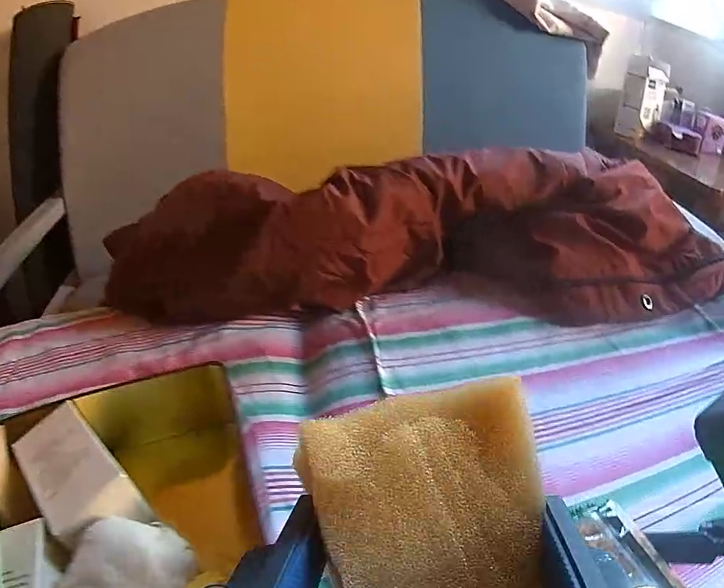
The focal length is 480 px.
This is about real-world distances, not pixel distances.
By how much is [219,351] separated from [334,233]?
0.408 feet

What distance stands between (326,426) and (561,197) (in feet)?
1.29

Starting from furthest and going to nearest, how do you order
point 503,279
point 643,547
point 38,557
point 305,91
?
point 305,91
point 503,279
point 643,547
point 38,557

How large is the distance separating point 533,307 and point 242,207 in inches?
10.21

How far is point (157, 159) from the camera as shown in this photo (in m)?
0.84

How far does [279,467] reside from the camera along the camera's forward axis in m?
0.27

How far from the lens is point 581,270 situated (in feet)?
1.29

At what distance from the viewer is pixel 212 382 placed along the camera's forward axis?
27.3cm

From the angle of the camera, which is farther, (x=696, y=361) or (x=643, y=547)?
(x=696, y=361)

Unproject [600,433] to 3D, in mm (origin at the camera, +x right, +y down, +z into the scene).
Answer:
(157, 89, 279)

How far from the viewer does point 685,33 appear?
1.06 meters

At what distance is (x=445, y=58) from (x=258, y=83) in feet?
1.14

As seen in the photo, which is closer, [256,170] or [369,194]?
[369,194]

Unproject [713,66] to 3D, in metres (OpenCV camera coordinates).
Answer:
(1.049, -0.791, 1.098)

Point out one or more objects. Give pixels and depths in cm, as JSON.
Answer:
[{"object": "open gold-lined box", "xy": [181, 410], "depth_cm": 27.8}, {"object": "yellow-brown sponge", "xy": [431, 526], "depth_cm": 9.6}, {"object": "striped bedsheet", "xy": [596, 395], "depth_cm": 31.2}, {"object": "rust-brown jacket", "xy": [425, 230], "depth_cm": 40.1}]

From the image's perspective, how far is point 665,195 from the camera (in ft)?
1.44

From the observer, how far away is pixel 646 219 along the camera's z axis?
40.6cm

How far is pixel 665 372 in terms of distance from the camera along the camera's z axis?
13.01 inches
